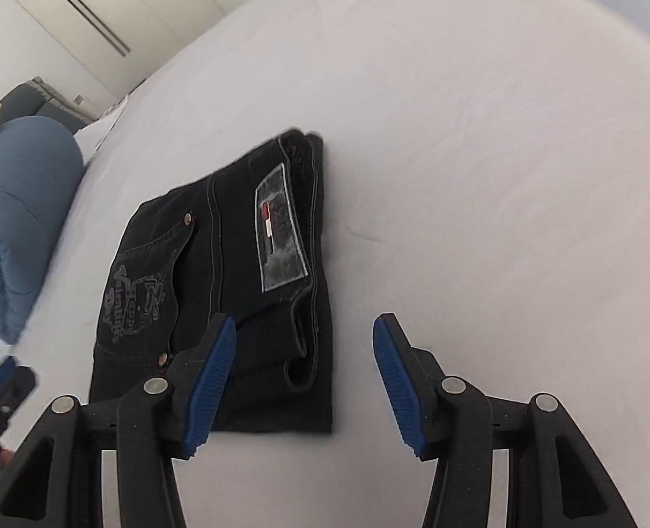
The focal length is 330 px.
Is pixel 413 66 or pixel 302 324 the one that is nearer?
pixel 302 324

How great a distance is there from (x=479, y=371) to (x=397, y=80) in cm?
25.0

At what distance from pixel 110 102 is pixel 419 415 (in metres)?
3.047

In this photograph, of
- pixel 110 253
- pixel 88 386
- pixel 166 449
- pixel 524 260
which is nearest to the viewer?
pixel 166 449

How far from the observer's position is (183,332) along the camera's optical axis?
0.778ft

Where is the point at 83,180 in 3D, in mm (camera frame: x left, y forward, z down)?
(877, 951, -291)

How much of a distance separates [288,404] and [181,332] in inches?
4.43

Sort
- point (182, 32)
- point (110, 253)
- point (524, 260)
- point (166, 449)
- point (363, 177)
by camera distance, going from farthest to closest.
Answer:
point (182, 32)
point (110, 253)
point (363, 177)
point (524, 260)
point (166, 449)

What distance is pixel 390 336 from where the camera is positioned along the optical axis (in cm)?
10.3

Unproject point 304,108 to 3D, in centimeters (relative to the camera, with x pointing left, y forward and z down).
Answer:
(2.0, 32.5, -16.4)

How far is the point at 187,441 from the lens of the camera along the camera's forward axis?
63mm

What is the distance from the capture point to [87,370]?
34.3 centimetres

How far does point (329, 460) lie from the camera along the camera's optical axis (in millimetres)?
158

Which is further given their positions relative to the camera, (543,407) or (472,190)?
(472,190)

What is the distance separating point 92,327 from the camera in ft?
1.260

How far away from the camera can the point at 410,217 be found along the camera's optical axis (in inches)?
7.87

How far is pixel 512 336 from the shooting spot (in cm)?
14.0

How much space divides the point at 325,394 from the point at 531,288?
0.122m

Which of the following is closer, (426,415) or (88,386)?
(426,415)

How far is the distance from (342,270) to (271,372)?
0.077 m

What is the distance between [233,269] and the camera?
23.1 centimetres

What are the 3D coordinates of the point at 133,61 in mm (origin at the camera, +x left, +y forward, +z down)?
(1437, 1858, -1513)

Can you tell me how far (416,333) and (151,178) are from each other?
50.3 cm
